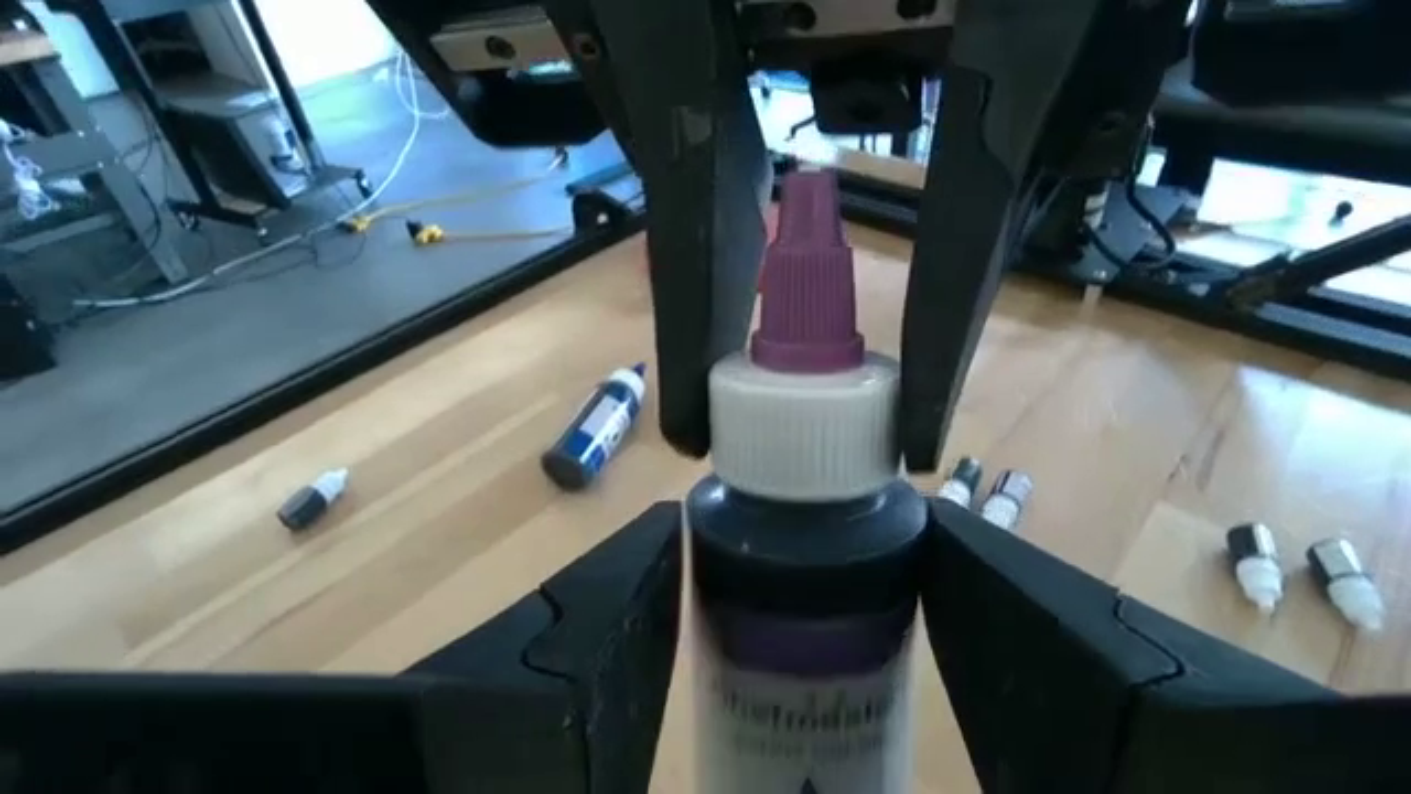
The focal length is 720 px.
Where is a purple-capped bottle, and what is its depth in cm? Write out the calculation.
Position in the image: (805, 514)
Opposite edges: (702, 483), (902, 483)
Size in pixels = 902 - 702 = 200 px
Physical size ~ 2.8 cm
Depth = focal length * physical size / size in pixels = 720 * 2.8 / 200 = 10.1 cm
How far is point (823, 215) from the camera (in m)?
0.094
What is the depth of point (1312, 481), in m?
0.417
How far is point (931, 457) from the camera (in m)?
0.095
